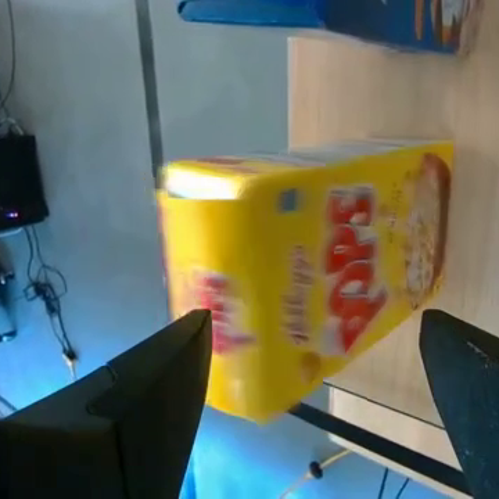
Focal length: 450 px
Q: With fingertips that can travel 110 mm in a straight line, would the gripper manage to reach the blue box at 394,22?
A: yes
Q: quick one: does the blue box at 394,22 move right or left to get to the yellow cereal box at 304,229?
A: left
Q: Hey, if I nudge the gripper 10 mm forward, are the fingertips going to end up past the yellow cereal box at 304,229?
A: no
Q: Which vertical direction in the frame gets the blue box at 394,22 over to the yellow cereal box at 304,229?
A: down
